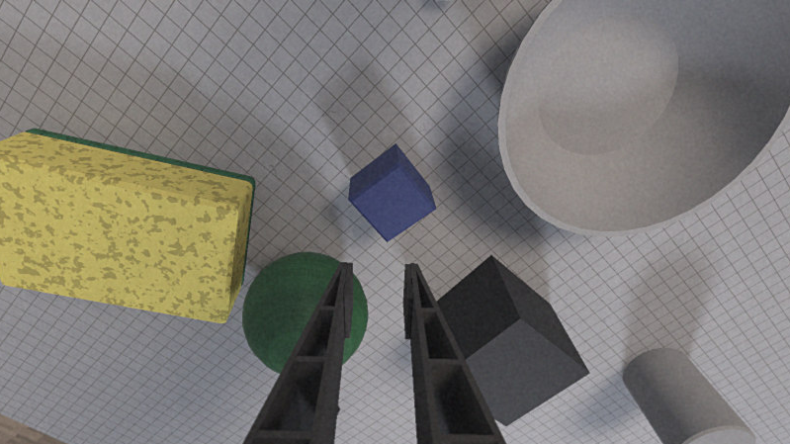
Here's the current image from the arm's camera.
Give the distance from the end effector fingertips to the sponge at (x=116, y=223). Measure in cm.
~13.4 centimetres
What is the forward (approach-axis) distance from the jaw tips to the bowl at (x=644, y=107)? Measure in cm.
~9.6 centimetres
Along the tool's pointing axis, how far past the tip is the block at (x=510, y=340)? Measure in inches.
~1.7 inches
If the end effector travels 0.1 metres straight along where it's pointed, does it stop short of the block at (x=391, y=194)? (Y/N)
N
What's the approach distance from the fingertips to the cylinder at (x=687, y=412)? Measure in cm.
~5.5 centimetres
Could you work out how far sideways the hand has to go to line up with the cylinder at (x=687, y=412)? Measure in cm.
18.2 centimetres right
